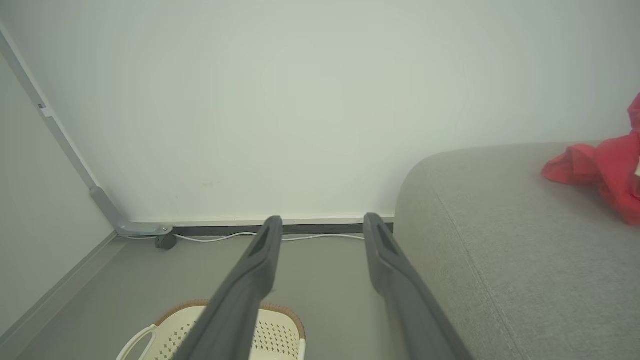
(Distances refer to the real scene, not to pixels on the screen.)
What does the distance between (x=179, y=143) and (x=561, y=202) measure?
83.1 cm

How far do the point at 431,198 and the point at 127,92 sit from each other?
0.781 meters

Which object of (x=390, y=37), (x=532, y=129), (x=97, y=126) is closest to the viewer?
(x=390, y=37)

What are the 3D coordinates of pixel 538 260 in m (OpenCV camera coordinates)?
(0.219, 0.062, 0.237)

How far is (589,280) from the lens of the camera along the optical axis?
0.204 meters

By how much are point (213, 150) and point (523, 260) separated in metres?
0.725

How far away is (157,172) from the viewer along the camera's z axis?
30.75 inches

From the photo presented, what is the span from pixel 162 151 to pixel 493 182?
32.44 inches

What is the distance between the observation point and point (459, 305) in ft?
0.867

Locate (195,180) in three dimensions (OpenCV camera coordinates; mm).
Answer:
(-392, -55, 786)

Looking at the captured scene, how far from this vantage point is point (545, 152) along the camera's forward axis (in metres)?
0.399

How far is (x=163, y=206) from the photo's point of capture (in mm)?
866

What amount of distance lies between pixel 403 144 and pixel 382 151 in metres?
0.056

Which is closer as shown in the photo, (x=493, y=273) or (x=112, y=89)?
(x=493, y=273)

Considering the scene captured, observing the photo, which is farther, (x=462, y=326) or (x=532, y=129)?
(x=532, y=129)

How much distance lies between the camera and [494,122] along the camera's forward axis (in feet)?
1.933

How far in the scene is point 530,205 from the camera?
0.296 m

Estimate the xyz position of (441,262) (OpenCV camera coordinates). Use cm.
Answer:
(15.9, 8.3, 31.7)

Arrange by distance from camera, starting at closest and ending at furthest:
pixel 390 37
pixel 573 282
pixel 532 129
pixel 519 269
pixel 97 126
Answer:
pixel 573 282 → pixel 519 269 → pixel 390 37 → pixel 532 129 → pixel 97 126

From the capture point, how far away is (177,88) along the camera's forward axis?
62.3 cm

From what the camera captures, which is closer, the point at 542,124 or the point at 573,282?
the point at 573,282

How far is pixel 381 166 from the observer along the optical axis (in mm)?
691
